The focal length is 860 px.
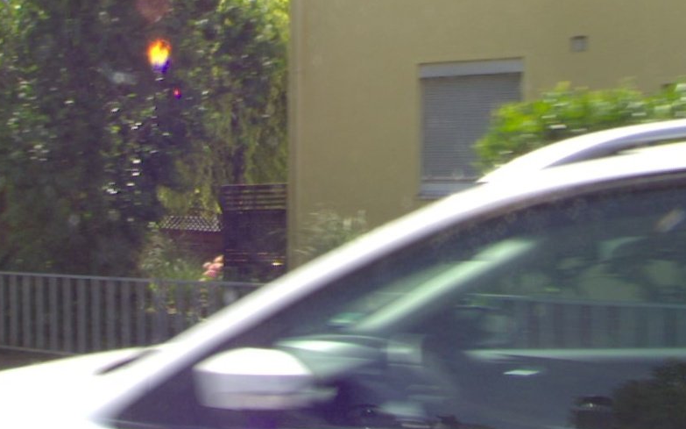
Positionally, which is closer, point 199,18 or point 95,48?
point 95,48

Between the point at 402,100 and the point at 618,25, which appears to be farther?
the point at 402,100

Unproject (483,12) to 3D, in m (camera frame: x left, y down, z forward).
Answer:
(-1.46, -2.09, 9.66)

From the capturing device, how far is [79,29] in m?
6.71

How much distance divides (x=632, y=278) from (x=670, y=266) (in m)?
0.08

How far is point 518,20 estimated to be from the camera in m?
9.57

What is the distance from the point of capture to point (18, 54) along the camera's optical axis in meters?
8.62

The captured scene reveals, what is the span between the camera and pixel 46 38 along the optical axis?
690cm

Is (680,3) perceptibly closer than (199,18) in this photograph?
No

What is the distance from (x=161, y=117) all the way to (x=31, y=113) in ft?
3.92

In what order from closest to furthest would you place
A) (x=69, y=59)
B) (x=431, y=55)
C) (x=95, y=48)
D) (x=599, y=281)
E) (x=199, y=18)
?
(x=599, y=281) → (x=95, y=48) → (x=69, y=59) → (x=199, y=18) → (x=431, y=55)

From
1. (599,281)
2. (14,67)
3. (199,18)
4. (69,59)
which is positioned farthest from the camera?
(14,67)

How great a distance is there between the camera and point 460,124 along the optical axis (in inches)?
390

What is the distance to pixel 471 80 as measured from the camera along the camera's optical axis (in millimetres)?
9858

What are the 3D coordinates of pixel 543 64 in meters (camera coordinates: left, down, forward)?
(-2.04, -1.51, 9.49)

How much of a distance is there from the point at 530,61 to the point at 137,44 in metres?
4.54

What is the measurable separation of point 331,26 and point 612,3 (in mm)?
2955

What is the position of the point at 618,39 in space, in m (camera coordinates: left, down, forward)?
(-2.73, -1.69, 9.29)

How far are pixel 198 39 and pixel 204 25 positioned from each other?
0.74 ft

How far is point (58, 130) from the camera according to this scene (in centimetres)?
685

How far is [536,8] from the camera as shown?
951 cm

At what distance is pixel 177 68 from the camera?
7310 mm

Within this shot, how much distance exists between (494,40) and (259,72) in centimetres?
271
